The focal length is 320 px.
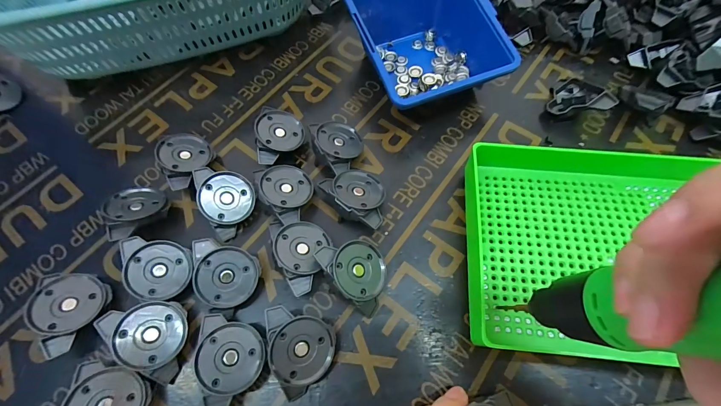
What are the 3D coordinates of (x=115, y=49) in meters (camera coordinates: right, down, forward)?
(-0.232, -0.145, 0.303)

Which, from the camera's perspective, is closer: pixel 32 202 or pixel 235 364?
pixel 235 364

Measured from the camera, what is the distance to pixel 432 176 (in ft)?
0.93

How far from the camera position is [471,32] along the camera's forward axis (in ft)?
1.16

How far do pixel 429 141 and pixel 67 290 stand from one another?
307 millimetres

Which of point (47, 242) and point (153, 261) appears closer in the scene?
point (153, 261)

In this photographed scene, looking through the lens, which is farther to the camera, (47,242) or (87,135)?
(87,135)

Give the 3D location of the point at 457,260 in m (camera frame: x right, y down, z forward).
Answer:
(0.077, 0.045, 0.252)

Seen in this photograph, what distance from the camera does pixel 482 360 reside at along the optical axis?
0.22m

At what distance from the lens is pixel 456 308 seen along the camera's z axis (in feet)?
0.78

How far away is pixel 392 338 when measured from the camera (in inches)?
9.04

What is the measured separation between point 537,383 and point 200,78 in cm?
40.5

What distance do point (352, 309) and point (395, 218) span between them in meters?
0.08

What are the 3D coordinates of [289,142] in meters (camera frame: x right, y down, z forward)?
(-0.063, -0.054, 0.287)

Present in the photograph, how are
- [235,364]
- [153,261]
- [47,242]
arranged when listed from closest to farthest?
[235,364], [153,261], [47,242]

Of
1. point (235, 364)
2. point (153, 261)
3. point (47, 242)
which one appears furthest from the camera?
point (47, 242)

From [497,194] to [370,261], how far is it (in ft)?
0.39

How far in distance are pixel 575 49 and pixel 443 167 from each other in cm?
20.2

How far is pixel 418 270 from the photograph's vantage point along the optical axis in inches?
9.84

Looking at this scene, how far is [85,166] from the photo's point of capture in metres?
0.30

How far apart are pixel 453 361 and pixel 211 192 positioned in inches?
8.68

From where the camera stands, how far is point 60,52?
0.973ft

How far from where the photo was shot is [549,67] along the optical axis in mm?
334
